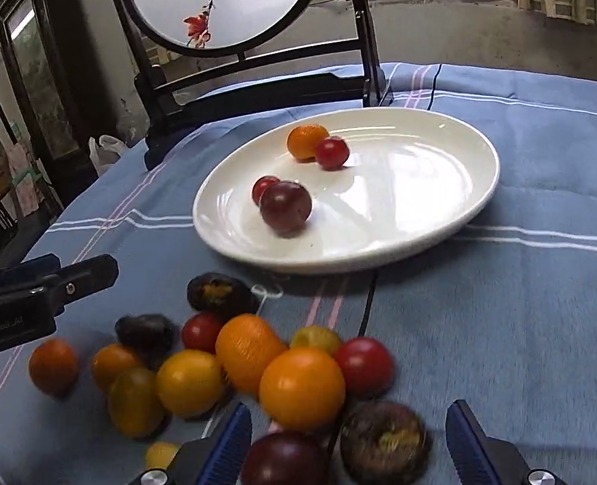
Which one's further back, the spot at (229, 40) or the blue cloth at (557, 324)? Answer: Of the spot at (229, 40) and the blue cloth at (557, 324), the camera is farther from the spot at (229, 40).
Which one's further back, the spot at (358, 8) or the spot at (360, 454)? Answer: Of the spot at (358, 8) and the spot at (360, 454), the camera is farther from the spot at (358, 8).
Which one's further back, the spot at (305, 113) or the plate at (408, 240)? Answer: Of the spot at (305, 113) and the plate at (408, 240), the camera is farther from the spot at (305, 113).
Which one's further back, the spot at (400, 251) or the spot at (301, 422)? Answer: Of the spot at (400, 251) and the spot at (301, 422), the camera is farther from the spot at (400, 251).
